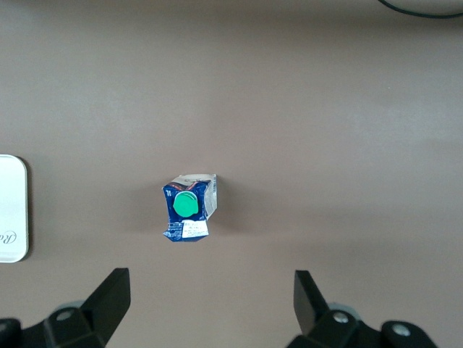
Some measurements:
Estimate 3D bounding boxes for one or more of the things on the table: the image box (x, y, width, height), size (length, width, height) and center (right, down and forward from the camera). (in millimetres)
blue milk carton: [163, 174, 54, 68]; [75, 62, 198]; [-58, 42, 466] mm

